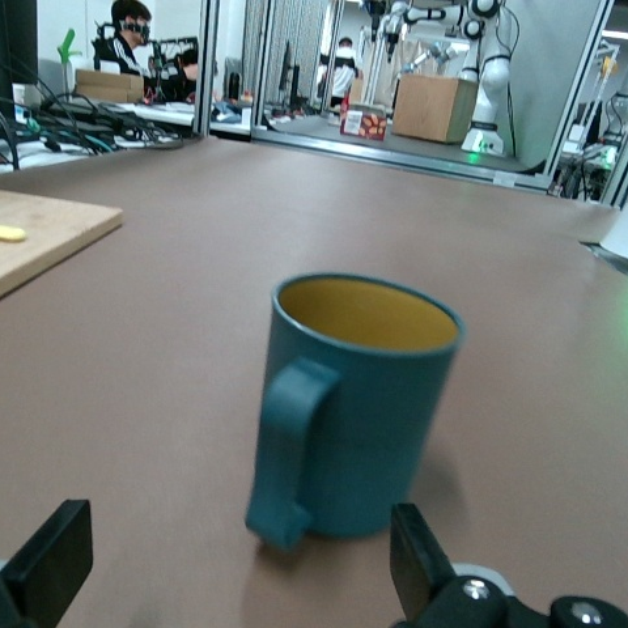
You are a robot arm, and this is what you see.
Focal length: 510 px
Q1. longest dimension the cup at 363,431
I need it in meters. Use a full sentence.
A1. Tip to tip, the cup at 363,431 measures about 0.115 m.

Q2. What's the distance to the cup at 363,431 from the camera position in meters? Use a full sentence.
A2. Relative to the camera, the cup at 363,431 sits at a depth of 0.190 m.

